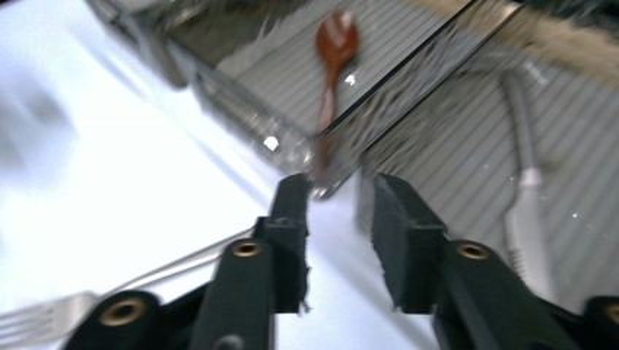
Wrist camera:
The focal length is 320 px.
Measured from the camera, the closer of pixel (536, 181) and pixel (584, 41) is pixel (536, 181).
Of pixel (450, 309) and pixel (184, 210), the lower depth value goes to pixel (450, 309).
The range from the camera to pixel (577, 203) is 8 inches.
Relative to the camera, pixel (156, 187) sits at a depth of 10 inches.
In this image, the depth of pixel (520, 54) is roughly 11 inches.
Measured point to point, pixel (520, 54) and pixel (536, 181) are 5 inches apart.
